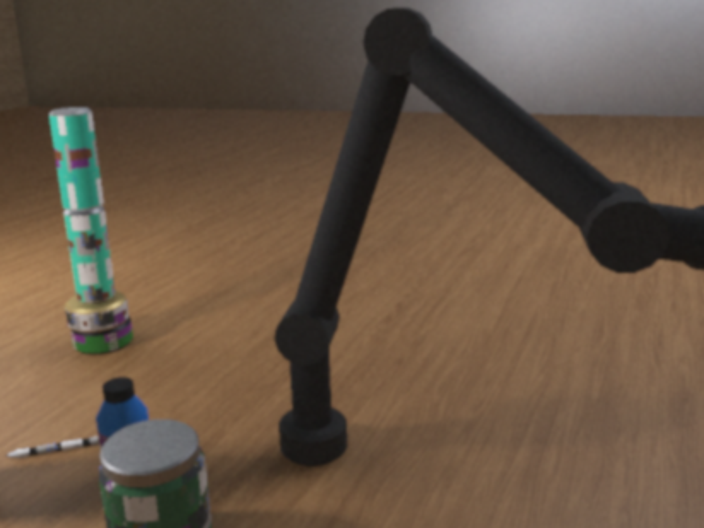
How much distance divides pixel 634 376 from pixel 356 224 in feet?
1.495

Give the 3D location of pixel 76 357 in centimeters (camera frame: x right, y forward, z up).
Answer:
(-38.6, 99.6, -13.1)

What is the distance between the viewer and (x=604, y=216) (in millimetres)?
529

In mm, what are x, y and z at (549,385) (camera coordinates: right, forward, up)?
(239, 902, -147)

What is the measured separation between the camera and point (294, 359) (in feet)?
2.347

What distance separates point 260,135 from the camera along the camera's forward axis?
9.210 feet

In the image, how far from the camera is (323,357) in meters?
0.730

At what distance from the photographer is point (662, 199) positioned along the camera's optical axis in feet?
5.630

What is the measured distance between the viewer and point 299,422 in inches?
29.59

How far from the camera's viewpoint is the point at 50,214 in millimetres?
1751

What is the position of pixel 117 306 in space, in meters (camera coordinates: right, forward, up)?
(-0.329, 0.996, -0.060)

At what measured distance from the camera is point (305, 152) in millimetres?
2426

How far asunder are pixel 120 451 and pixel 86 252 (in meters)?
0.442

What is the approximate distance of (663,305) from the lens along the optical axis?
1.128m
